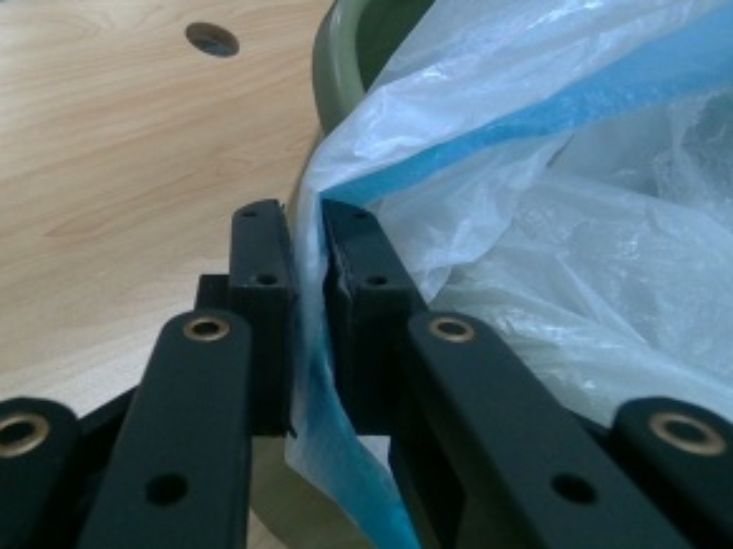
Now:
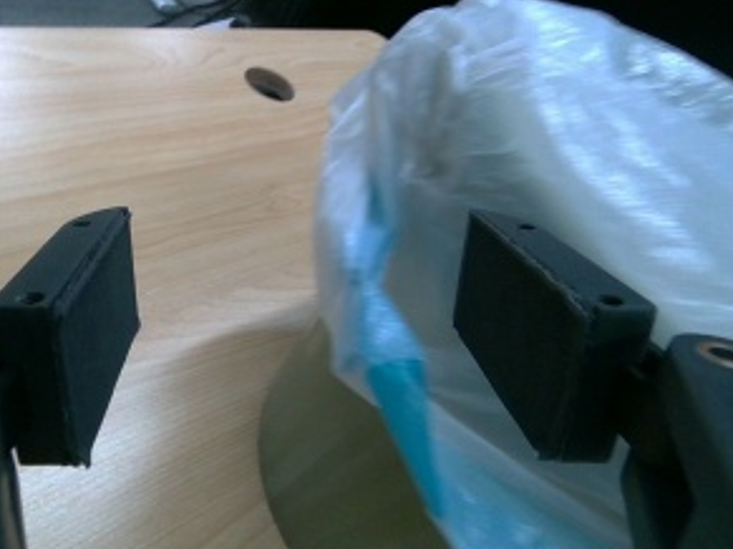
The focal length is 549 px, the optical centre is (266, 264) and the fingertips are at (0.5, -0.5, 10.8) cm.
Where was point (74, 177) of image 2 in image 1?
[11, 165]
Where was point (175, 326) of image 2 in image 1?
[126, 305]
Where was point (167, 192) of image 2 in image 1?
[111, 168]
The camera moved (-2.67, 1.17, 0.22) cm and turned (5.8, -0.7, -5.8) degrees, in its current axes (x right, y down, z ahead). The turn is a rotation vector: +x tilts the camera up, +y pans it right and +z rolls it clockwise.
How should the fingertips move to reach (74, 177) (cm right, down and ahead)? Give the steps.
In image 1: (11, 165)
Lens distortion: small
Corrected for the turn = (11, 165) rotated by (-5.8, 0.7, 5.8) degrees = (31, 198)
Shift in x = 31 - 74 = -43 px
Pixels from centre = 31 - 266 = -235 px
Depth = (focal length · move right - pixels from centre · move ahead) / shift = (549 · (-2.67) - (-235) · 0.22) / (-43) = (-1465.83 - (-51.7)) / (-43) = -1414.13 / (-43) = 32.9 cm
Right of the camera = (x - centre x) · depth / focal length = (74 - 266) · 32.9 / 549 = -11.5 cm
Down from the camera = (y - centre y) · depth / focal length = (177 - 264) · 32.9 / 549 = -5.2 cm
From the fingertips = (right, down, depth) - fingertips = (-11.5, -5.2, 32.9) - (0.5, -0.5, 10.8) = (-12.0, -4.7, 22.1) cm
If I closed now, would that point be between the fingertips? no
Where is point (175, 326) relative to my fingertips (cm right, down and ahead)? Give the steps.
In image 1: (126, 305)
Lens distortion: small
Corrected for the turn = (126, 305) rotated by (-5.8, 0.7, 5.8) degrees = (125, 347)
Shift in x = 125 - 175 = -50 px
Pixels from centre = 125 - 266 = -141 px
Depth = (focal length · move right - pixels from centre · move ahead) / shift = (549 · (-2.67) - (-141) · 0.22) / (-50) = (-1465.83 - (-31.02)) / (-50) = -1434.81 / (-50) = 28.7 cm
Right of the camera = (x - centre x) · depth / focal length = (175 - 266) · 28.7 / 549 = -4.8 cm
Down from the camera = (y - centre y) · depth / focal length = (326 - 264) · 28.7 / 549 = 3.2 cm
From the fingertips = (right, down, depth) - fingertips = (-4.8, 3.2, 28.7) - (0.5, -0.5, 10.8) = (-5.3, 3.7, 17.9) cm
If I closed now, would that point be between the fingertips? no
